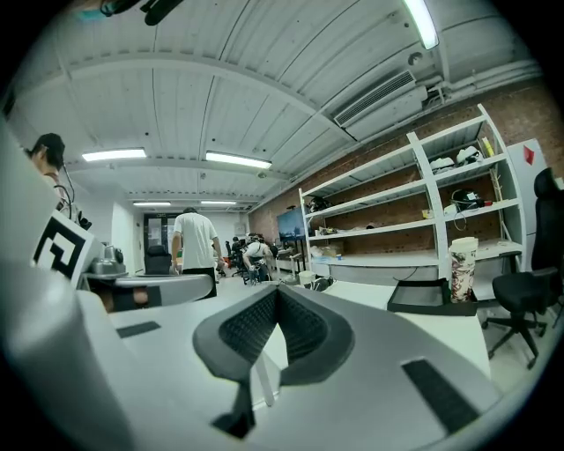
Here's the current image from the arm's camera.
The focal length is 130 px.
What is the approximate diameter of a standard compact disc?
A standard compact disc is approximately 12 centimetres in diameter.
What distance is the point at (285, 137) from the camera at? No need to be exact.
Around 7 ft.
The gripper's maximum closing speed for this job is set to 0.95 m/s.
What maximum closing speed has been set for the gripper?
The maximum closing speed has been set to 0.95 m/s.
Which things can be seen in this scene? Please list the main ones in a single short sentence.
The scene contains a gripper, several people, shelves, a screen, a patterned tumbler, a black tray, a chair and ceiling lights.
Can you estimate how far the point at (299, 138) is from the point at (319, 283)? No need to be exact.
Around 8 ft.
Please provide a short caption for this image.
Gripper's view of a busy workshop
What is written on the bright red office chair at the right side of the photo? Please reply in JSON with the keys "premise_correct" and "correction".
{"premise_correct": false, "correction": "The office chair at the right side is black, not bright red, and no writing is visible on it."}
